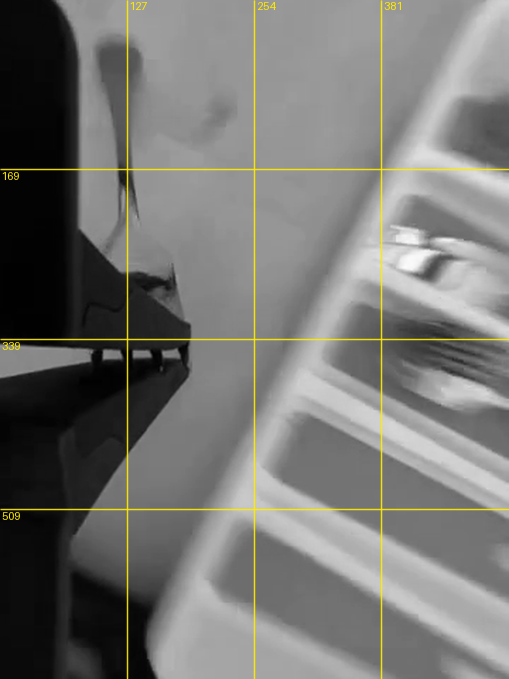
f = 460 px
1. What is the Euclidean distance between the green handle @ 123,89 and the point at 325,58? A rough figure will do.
0.10 metres
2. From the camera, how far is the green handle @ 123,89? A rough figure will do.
0.22 metres
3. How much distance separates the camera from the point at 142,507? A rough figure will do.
0.22 metres
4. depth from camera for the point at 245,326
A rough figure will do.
0.22 metres
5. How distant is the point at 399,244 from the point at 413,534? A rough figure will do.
0.13 metres
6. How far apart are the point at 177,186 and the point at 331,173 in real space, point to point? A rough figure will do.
0.08 metres
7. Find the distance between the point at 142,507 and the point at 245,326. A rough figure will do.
0.10 metres
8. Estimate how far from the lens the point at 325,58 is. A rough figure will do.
0.22 metres
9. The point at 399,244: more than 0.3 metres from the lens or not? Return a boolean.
false
